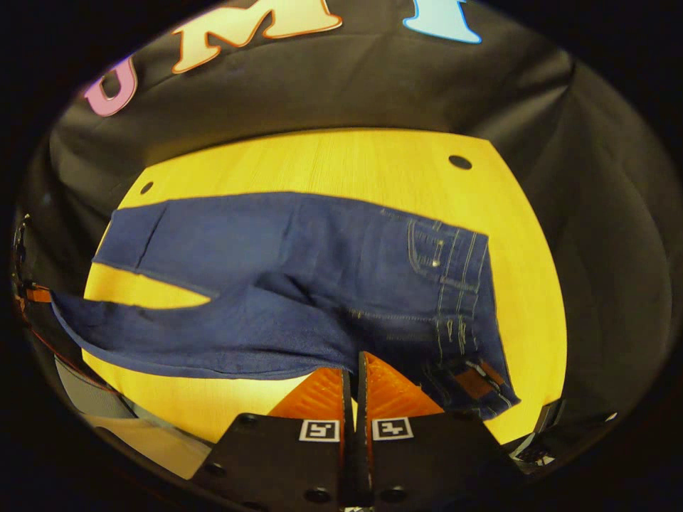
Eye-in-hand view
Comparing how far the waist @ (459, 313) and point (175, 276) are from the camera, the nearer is the waist @ (459, 313).
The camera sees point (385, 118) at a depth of 413 mm.
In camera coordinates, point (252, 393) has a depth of 231 mm.
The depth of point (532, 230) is 331 mm.
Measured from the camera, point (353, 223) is 350 mm away.
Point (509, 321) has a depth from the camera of 259 mm.
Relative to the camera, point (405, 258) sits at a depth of 319 mm.
